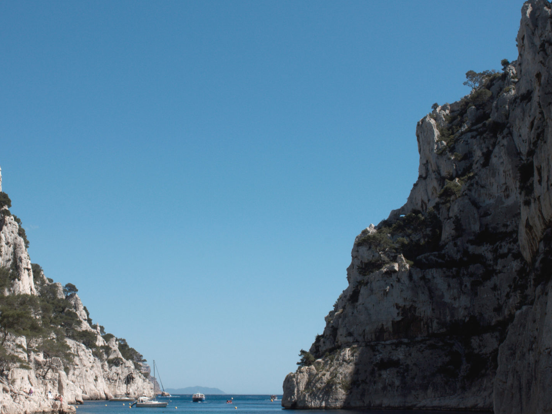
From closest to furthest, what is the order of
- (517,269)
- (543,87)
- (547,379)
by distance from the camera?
(547,379), (543,87), (517,269)

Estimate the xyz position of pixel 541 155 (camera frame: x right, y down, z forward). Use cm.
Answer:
(2141, -421, 4839)

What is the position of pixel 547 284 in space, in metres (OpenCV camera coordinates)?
(19.24, 5.55, 42.28)

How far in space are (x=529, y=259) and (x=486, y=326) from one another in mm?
29461

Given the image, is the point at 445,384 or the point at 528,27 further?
the point at 445,384

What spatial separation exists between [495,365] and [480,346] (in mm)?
4593

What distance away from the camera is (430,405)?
267ft

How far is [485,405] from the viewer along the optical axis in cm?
7556

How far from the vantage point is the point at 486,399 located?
7584cm

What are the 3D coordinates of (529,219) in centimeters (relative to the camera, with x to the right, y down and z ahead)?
(2223, 114, 5237)

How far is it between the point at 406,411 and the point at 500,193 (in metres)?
32.8

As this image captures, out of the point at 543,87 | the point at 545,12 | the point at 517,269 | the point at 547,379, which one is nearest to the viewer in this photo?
the point at 547,379

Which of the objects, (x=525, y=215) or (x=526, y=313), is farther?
(x=525, y=215)

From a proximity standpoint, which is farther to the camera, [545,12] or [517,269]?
[517,269]

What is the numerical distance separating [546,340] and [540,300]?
3.82m

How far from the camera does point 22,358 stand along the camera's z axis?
202 ft

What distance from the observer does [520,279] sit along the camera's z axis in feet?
226

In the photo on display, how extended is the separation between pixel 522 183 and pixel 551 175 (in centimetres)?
1040

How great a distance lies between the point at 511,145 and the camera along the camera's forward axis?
7668 centimetres

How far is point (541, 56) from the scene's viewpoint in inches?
2060

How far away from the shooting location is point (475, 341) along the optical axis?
265ft

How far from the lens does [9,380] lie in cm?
6057

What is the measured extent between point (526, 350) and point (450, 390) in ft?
136
